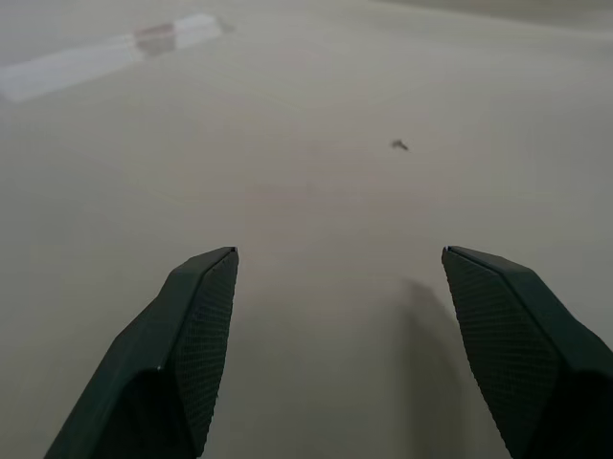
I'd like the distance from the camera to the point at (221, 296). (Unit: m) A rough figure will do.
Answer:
I'd say 0.08 metres.
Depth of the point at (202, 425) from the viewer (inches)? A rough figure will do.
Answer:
About 3 inches.
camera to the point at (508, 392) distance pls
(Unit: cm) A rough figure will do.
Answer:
Approximately 7 centimetres.
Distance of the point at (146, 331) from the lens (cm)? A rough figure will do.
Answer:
Depth: 6 centimetres.
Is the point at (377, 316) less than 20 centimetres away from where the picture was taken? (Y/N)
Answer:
Y
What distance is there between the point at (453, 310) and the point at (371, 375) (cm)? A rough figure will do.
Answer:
Looks like 3 centimetres.
